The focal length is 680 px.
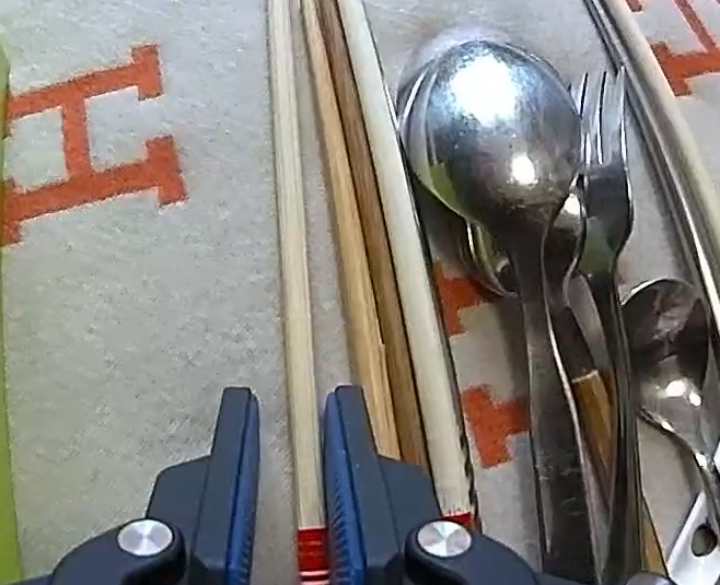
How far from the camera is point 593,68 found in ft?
0.529

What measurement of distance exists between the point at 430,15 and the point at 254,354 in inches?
3.80

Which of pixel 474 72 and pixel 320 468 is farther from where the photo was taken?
pixel 474 72

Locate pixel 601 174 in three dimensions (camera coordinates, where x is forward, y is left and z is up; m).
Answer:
(0.134, -0.051, 0.024)

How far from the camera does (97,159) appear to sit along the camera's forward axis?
14.2 cm

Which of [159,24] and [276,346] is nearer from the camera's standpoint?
[276,346]

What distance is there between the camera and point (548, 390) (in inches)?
5.11

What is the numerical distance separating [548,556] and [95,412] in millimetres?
94

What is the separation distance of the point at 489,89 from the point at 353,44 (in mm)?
34

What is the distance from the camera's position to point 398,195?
0.139 meters

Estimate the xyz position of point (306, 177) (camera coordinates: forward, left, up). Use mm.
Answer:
(145, 11, 25)

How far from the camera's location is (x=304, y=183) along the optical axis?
0.145 meters

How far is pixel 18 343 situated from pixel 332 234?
71 millimetres

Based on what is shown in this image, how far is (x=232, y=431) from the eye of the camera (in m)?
0.108

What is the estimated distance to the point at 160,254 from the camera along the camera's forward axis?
0.449 ft

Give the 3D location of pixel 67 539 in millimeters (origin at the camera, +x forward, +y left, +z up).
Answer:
(117, 56, -50)

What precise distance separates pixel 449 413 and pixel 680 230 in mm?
73

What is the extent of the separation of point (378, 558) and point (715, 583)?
0.307 feet

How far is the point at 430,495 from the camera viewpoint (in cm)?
9.5

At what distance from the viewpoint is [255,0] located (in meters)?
0.159

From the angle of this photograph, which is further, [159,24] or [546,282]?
[159,24]
